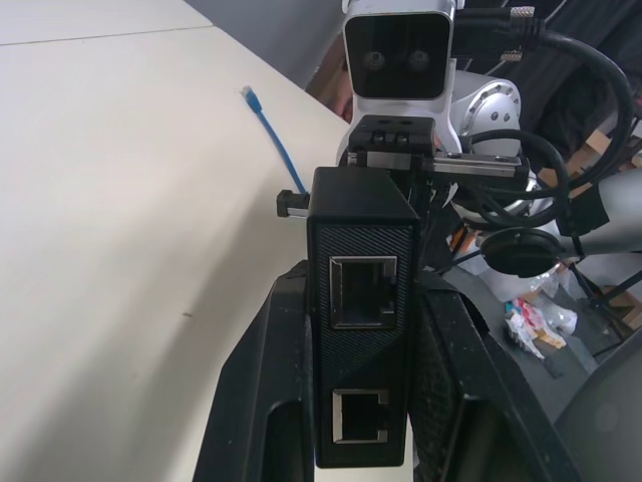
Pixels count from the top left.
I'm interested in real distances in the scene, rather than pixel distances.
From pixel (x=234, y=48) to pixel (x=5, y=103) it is 39.8 centimetres.
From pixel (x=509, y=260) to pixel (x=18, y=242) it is 31.9 centimetres.
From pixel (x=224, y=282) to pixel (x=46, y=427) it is 12.2 centimetres.
